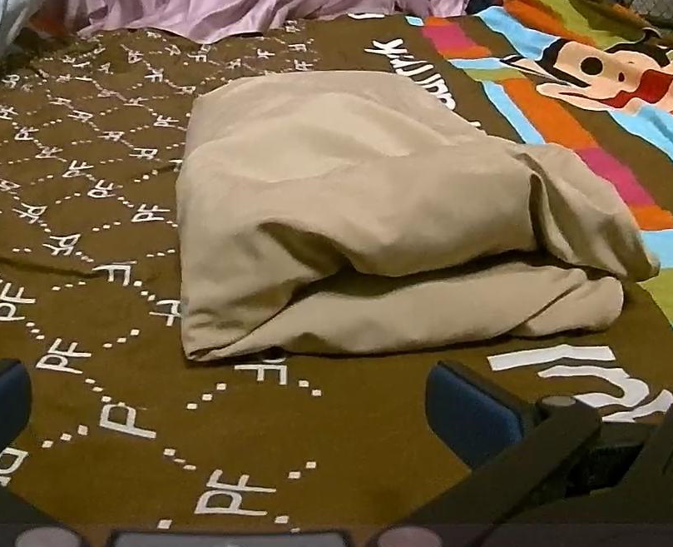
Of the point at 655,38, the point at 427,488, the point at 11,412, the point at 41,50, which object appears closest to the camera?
the point at 11,412

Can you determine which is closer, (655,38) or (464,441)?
(464,441)

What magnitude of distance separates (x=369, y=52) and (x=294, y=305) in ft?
2.484

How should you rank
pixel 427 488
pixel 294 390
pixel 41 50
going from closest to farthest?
pixel 427 488 → pixel 294 390 → pixel 41 50

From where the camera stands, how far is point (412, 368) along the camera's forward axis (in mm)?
302

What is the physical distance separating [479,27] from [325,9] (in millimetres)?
359

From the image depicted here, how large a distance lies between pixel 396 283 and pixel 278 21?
3.052 feet

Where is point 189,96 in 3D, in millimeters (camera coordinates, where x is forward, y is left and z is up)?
(742, 183, 223)

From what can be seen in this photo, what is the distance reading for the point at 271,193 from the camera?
30.9cm

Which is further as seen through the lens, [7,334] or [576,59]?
[576,59]

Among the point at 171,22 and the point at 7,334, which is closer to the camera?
the point at 7,334

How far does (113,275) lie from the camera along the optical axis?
0.382 metres

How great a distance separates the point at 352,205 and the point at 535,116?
1.634 ft

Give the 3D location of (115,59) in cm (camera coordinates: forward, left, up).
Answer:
(90.3, 35.0, 34.4)

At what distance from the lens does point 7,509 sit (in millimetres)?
66

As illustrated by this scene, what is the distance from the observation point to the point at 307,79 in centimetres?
45.5

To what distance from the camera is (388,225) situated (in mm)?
296

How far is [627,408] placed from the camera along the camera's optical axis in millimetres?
249

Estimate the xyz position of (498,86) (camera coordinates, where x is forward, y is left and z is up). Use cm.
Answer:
(81.1, -23.2, 25.2)

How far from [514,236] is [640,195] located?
27.2 cm

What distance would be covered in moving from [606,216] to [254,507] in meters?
0.229

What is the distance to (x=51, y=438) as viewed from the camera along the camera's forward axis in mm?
245

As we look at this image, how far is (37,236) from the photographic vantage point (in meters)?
0.427
